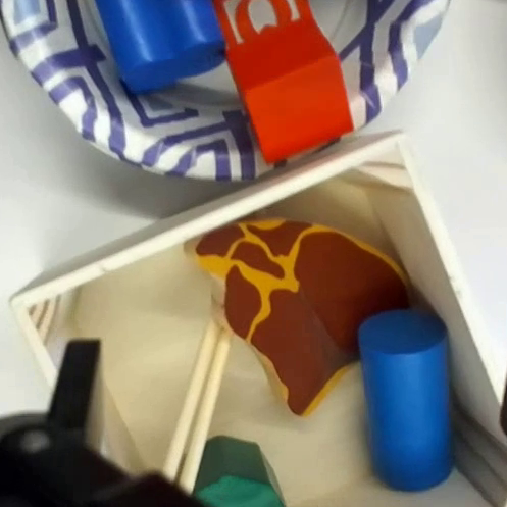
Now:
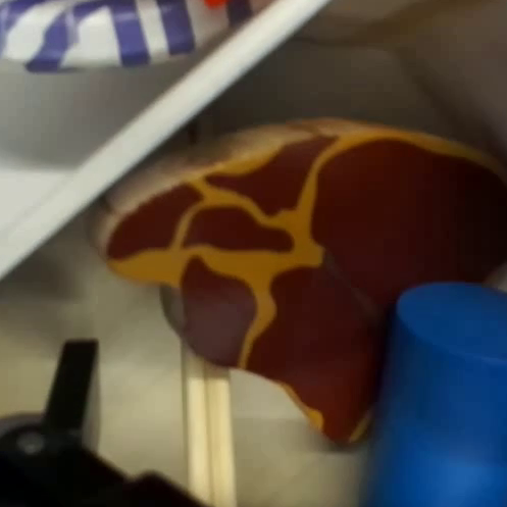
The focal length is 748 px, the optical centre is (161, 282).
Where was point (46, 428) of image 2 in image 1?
on the gripper
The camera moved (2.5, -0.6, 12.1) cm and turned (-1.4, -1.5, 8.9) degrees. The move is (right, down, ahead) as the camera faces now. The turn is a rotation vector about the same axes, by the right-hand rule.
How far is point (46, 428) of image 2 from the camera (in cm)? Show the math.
Match in image 1: it moves with the camera, so can't triangulate
Depth ≈ 11.9 cm
